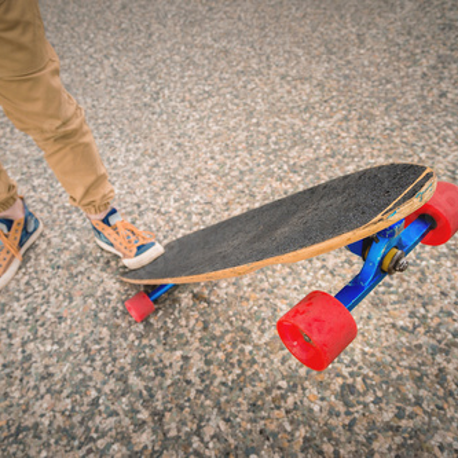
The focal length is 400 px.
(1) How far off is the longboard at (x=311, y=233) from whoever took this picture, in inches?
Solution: 24.6
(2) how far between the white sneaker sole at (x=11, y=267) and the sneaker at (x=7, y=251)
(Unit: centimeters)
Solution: 4.6
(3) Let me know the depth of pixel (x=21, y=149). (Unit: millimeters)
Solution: 1496
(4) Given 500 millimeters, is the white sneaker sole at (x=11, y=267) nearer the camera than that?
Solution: no
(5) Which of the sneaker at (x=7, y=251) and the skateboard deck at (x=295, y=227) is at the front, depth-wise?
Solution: skateboard deck
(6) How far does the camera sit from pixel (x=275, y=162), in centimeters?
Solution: 124.5
